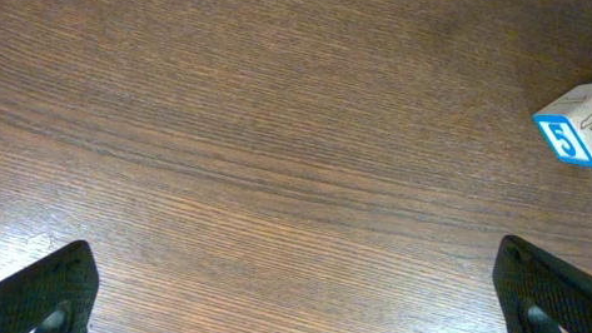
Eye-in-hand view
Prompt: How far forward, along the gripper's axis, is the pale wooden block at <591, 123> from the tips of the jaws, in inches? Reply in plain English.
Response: Along where the gripper points, the separation between its tips and the pale wooden block at <591, 123> is 4 in.

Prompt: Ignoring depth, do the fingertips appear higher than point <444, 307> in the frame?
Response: Yes.

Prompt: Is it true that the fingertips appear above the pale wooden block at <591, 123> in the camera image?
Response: No.

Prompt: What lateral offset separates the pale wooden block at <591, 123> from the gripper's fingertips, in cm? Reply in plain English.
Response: Taken left-right from the claw, the pale wooden block at <591, 123> is located 14 cm to the right.

